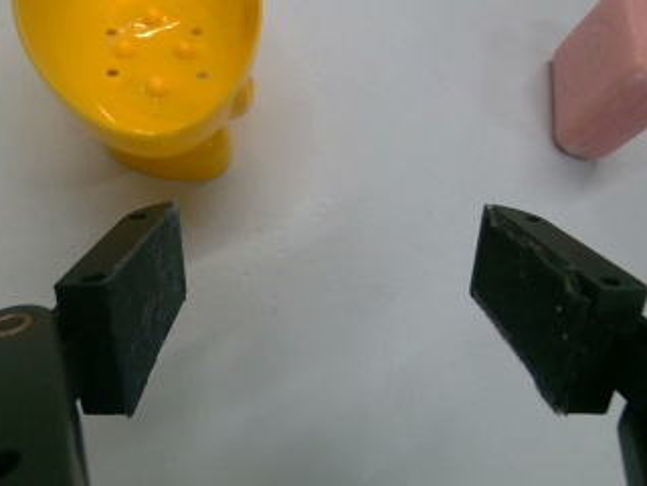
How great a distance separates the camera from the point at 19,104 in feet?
0.536

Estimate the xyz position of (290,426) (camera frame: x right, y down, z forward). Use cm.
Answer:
(-1.1, 5.8, 13.8)

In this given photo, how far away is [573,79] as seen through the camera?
0.741 ft

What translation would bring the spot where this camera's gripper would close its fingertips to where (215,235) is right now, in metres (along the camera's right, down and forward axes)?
(-0.039, 0.002, 0.052)

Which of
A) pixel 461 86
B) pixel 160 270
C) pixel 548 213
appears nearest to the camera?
pixel 160 270

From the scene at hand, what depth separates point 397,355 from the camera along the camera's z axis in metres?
0.158

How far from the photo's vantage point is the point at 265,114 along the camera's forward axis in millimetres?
191

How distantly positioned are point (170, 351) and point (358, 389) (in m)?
0.063

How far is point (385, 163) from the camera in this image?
196 millimetres

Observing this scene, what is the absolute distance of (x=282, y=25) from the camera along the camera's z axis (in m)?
0.220

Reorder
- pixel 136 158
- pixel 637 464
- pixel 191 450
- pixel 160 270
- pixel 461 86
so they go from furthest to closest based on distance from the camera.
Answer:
1. pixel 461 86
2. pixel 136 158
3. pixel 191 450
4. pixel 160 270
5. pixel 637 464

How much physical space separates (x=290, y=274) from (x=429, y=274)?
0.185 feet

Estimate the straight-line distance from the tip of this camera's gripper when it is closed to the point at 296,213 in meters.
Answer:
0.066

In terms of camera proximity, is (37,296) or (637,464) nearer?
(637,464)

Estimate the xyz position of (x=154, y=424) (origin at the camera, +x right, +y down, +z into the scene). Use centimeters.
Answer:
(-5.1, 5.4, 12.9)

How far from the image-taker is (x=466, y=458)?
0.148 metres

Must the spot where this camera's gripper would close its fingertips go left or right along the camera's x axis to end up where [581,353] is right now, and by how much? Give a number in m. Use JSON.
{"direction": "right", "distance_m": 0.044}

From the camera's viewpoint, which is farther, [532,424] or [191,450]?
[532,424]

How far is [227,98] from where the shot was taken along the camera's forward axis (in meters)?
0.122

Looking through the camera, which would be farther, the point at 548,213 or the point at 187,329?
the point at 548,213

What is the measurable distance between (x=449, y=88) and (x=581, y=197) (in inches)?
3.31

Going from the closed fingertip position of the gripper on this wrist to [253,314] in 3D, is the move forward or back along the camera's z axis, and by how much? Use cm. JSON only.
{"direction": "forward", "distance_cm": 4.3}

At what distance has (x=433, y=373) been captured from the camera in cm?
15.8

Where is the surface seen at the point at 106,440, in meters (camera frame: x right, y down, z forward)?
(-0.063, 0.057, 0.124)

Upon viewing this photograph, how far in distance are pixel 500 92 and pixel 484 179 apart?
0.207 ft

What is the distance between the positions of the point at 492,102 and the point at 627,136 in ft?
0.207

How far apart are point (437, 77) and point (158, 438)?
20.7 cm
